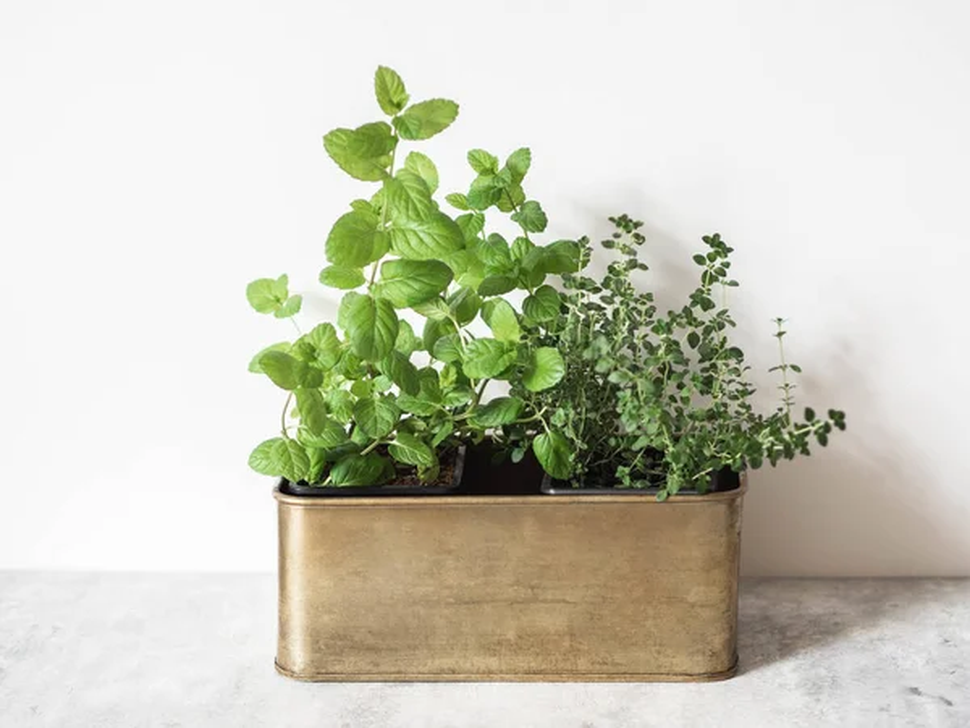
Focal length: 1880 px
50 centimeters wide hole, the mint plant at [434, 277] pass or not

yes

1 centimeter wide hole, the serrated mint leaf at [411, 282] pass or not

no

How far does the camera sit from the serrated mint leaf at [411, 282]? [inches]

Approximately 41.6 inches.

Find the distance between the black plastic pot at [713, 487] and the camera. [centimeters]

Roughly 107.8 centimeters.

